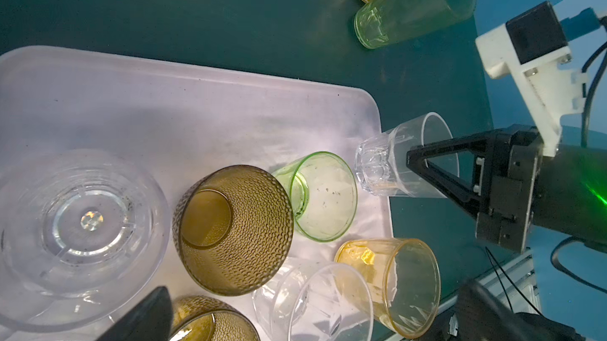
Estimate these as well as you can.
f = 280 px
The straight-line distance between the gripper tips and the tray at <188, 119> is 0.211 metres.
